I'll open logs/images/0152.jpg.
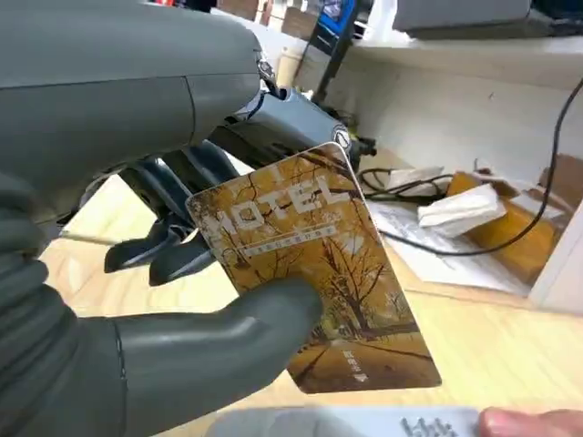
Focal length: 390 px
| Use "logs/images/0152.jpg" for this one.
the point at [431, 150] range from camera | 0.839 m |
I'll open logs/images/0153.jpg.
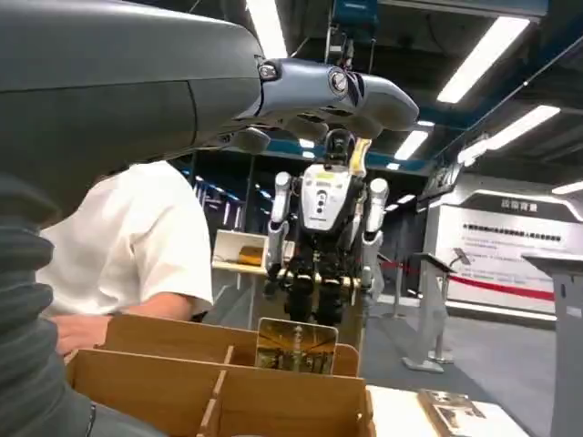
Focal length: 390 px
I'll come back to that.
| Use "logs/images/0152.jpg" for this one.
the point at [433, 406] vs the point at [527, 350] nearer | the point at [433, 406] |
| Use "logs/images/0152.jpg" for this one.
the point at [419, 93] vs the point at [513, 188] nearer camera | the point at [513, 188] |
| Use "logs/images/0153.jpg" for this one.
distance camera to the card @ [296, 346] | 0.262 m |
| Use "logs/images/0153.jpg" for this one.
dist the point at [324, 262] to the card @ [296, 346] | 1.710 m |
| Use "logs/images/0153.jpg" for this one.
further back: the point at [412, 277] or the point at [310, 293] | the point at [412, 277] |
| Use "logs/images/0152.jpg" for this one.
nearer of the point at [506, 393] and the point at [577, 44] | the point at [506, 393] |
